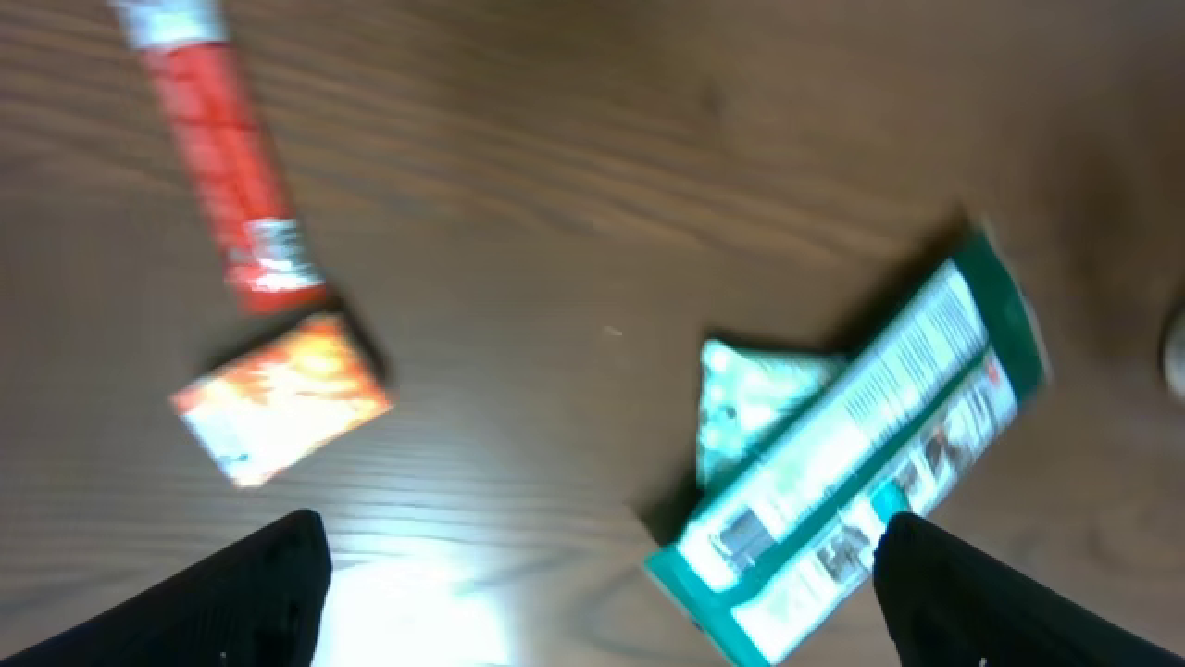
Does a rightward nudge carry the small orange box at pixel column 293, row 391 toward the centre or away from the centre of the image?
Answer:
Toward the centre.
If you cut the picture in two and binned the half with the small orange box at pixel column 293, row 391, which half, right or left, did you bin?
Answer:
Left.
